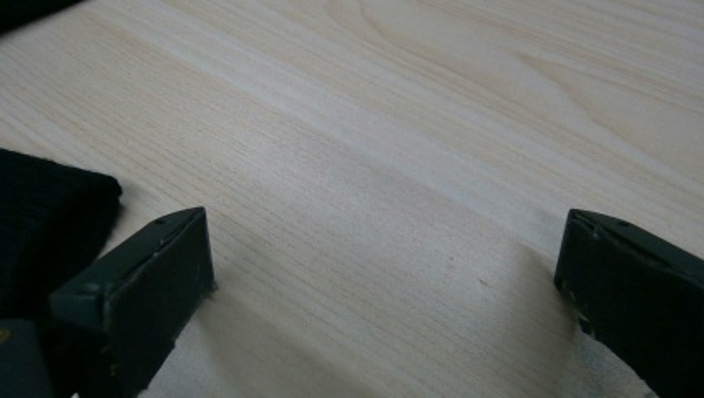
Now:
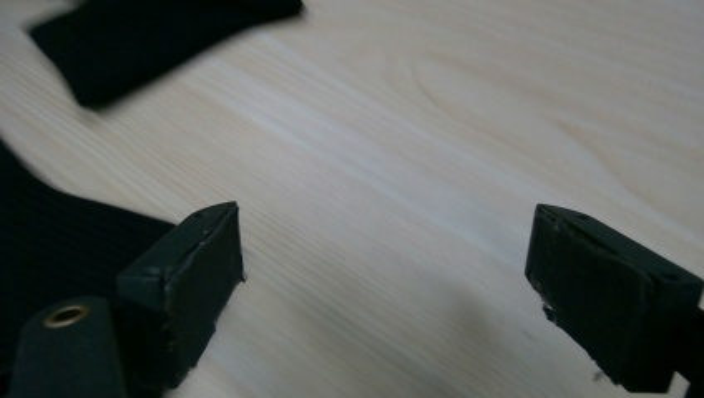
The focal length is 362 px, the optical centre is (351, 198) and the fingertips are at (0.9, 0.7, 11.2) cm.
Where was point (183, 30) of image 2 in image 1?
out of view
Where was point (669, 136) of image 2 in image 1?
[641, 68]
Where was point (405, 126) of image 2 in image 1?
[350, 59]
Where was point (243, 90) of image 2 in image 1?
[161, 21]
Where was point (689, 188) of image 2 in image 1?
[665, 120]
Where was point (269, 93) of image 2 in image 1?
[192, 24]
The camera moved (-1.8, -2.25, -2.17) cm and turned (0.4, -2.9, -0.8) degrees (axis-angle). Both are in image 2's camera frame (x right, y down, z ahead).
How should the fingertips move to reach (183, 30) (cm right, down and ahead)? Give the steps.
Match in image 1: out of view, so can't triangulate
Depth by eye: about 18.9 cm
Right of the camera = (x - centre x) * depth / focal length = (183 - 351) * 18.9 / 362 = -8.8 cm
Down from the camera = (y - centre y) * depth / focal length = (30 - 198) * 18.9 / 362 = -8.8 cm
Offset = (right, down, depth) - fingertips = (-8.8, -8.8, 18.9) - (0.9, 0.7, 11.2) = (-9.7, -9.5, 7.7) cm
Between the fingers? no
